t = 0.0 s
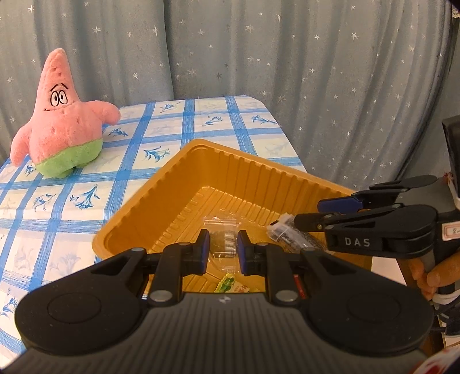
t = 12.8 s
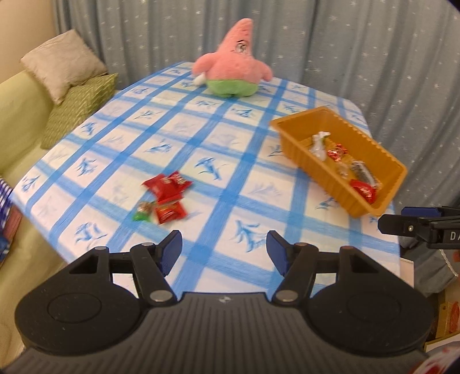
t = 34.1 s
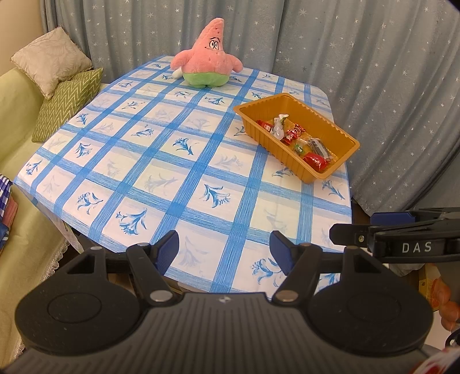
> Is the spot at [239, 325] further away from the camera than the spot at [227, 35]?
No
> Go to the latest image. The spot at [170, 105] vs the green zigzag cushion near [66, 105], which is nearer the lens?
spot at [170, 105]
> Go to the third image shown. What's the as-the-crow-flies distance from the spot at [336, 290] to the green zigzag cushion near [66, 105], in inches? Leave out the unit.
48.0
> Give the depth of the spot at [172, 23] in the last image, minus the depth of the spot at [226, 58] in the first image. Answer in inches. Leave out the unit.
8.6
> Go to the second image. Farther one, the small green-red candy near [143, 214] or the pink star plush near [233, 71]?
pink star plush
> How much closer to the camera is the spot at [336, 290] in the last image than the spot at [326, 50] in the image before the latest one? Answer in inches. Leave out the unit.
24.8
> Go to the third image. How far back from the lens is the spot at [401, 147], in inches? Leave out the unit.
37.0
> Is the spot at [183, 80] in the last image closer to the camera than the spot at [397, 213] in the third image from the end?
No
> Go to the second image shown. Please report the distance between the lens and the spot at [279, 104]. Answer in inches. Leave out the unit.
24.0
